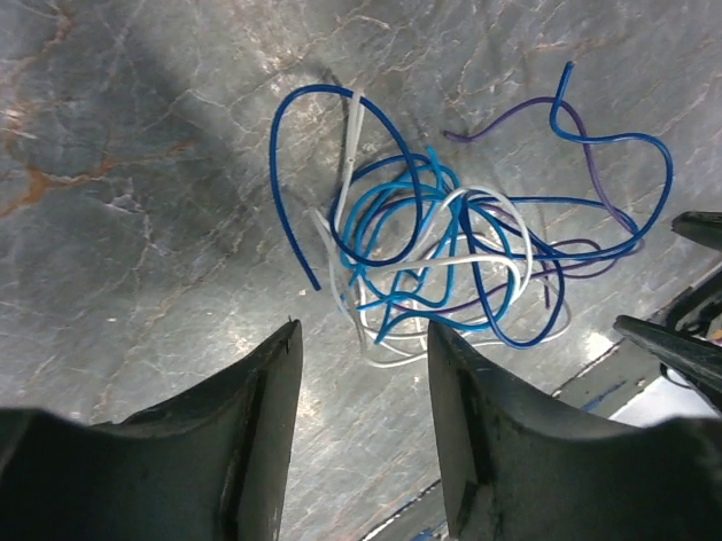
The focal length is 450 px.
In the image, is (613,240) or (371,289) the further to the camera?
(613,240)

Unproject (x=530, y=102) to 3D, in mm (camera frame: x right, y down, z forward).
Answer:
(65, -65, 171)

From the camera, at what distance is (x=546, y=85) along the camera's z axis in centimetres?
17.0

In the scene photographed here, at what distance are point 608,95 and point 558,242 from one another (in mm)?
73

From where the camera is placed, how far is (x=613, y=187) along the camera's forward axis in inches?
8.92

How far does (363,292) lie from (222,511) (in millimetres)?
117

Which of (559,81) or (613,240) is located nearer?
(559,81)

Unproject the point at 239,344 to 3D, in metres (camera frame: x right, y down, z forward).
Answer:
(-0.045, 0.028, 0.168)

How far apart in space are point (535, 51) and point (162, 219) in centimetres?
13.9

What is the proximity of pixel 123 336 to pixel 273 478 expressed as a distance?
74 mm

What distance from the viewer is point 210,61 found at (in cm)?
11.5

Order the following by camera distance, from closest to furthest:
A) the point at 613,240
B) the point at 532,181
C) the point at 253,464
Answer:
1. the point at 253,464
2. the point at 532,181
3. the point at 613,240

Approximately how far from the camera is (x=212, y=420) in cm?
7.2

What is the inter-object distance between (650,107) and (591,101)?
4.3 cm

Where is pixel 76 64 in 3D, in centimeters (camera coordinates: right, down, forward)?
(-6.5, -4.7, 10.3)

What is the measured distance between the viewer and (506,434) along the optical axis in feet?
0.212

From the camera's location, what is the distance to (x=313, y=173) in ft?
0.475

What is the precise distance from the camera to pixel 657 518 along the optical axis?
37 mm

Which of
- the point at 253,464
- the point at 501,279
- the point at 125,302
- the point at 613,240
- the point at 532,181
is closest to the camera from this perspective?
the point at 253,464

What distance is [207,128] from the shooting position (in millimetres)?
123

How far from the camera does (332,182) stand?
0.150 meters

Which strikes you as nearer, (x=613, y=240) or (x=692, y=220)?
(x=692, y=220)

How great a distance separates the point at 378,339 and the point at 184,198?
10.4cm
